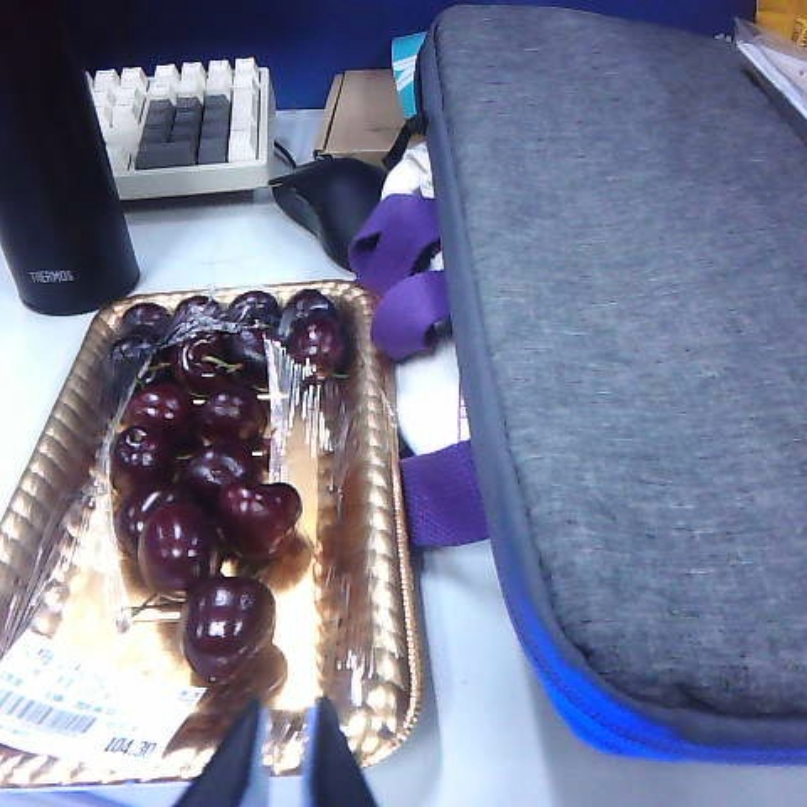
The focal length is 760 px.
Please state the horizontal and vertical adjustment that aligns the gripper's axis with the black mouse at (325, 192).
0.019m to the left, 0.049m down
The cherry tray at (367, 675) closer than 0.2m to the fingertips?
yes
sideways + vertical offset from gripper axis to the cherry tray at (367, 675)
0.009m to the right, 0.099m down
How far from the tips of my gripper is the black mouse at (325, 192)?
0.390m
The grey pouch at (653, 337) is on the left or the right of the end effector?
right
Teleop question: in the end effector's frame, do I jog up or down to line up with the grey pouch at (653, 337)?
down
